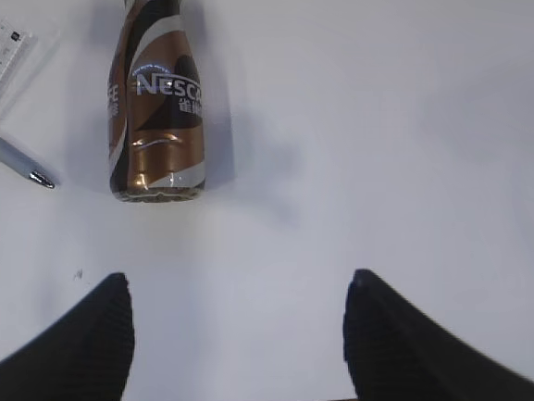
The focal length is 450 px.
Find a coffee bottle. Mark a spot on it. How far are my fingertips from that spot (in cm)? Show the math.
Where the fingertips would meet: pixel (235, 284), depth: about 12.1 cm
Coffee bottle: pixel (155, 85), depth: about 25.9 cm
Ahead = object depth - fingertip depth = 25.9 - 12.1 = 13.8 cm
Right of the fingertips: about -4.7 cm
Down from the fingertips: about -8.4 cm
Distance = sqrt(ahead^2 + right^2 + down^2) = sqrt(13.8^2 + (-4.7)^2 + (-8.4)^2) = 16.8 cm
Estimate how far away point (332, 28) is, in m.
0.318
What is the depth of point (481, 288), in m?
0.307
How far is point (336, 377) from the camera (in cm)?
30.5
